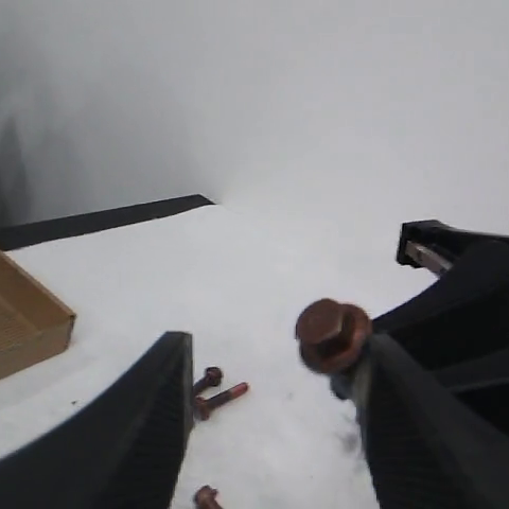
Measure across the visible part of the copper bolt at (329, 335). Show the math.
True span ≈ 1.9 cm
Endpoints: (312, 368), (346, 303)
Span in pixels = √((346 - 312)² + (368 - 303)²) = 73 px
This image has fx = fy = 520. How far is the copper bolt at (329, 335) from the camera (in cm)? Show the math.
Distance from the camera = focal length · true span / span in pixels = 520 · 1.9 / 73 = 13.5 cm
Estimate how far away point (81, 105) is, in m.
1.07
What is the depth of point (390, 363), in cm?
10.1
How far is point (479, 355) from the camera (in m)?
0.17
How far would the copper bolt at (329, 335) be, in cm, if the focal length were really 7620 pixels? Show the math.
Distance from the camera = focal length · true span / span in pixels = 7620 · 1.9 / 73 = 198.3 cm
